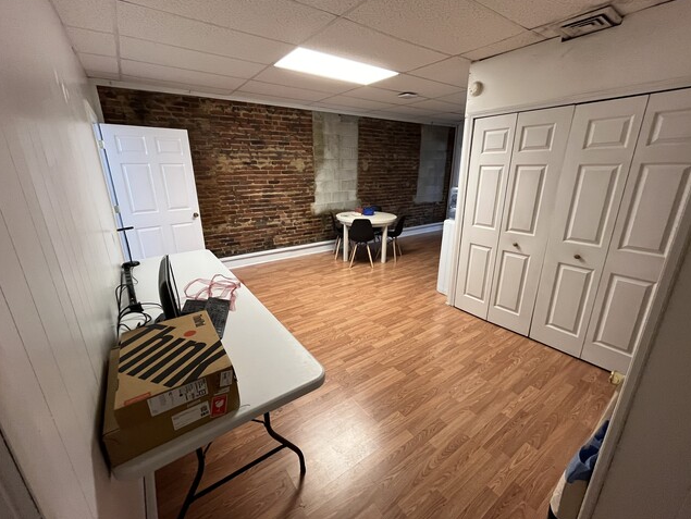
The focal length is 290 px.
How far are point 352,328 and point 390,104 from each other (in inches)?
142

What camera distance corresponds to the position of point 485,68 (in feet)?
8.47

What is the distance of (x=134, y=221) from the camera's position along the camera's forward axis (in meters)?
3.42

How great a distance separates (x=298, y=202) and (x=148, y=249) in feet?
7.92

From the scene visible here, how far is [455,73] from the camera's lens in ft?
9.72

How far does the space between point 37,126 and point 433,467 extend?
2205 millimetres

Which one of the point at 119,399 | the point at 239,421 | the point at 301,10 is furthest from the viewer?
the point at 301,10

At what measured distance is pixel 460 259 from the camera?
10.5 ft

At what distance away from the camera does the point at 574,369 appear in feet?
7.74

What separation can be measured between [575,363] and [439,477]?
170cm

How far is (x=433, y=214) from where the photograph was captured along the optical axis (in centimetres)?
726

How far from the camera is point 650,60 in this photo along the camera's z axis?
6.00ft

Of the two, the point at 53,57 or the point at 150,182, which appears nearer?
the point at 53,57

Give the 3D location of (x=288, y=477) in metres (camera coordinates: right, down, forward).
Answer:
(-0.30, 1.16, 1.53)

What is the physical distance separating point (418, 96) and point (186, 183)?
335cm

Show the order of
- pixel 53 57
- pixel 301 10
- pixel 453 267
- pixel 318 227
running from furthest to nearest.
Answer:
pixel 318 227, pixel 453 267, pixel 301 10, pixel 53 57

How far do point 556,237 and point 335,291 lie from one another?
244 centimetres

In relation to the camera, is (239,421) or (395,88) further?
(395,88)

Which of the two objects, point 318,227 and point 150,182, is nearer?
point 150,182

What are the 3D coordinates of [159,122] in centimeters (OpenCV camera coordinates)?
(-241, -177, 367)

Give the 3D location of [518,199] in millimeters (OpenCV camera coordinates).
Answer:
(1572, -544, 2614)

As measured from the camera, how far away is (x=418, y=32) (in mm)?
2051

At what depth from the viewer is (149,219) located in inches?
139
